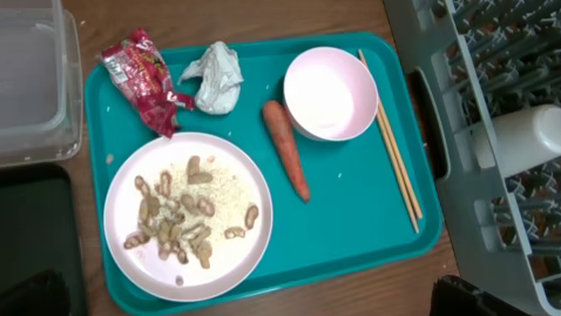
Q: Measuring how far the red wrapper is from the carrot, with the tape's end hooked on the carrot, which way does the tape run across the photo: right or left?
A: left
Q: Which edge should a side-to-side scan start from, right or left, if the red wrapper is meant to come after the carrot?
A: right
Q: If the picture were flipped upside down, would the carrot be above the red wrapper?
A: yes
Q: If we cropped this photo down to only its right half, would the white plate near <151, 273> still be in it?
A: no
